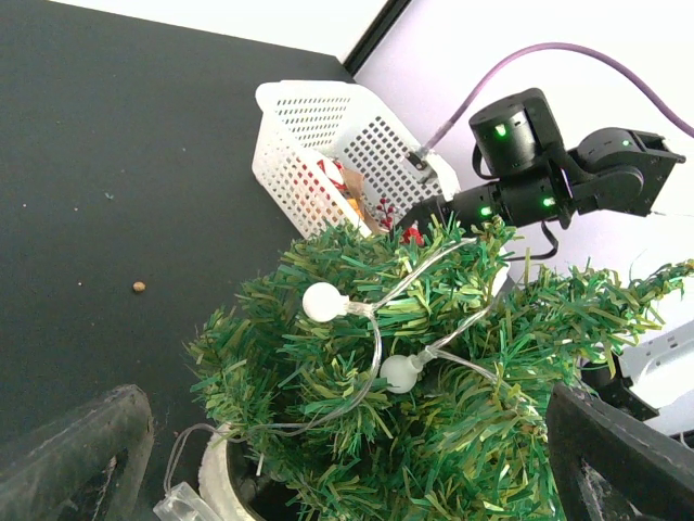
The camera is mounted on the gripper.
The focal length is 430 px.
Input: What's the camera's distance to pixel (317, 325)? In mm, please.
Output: 177
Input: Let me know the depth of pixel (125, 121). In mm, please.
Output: 459
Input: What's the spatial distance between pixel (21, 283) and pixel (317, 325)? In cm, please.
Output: 26.7
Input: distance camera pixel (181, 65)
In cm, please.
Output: 57.2
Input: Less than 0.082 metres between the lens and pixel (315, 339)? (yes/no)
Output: No.
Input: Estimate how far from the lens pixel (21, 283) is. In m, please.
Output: 0.312
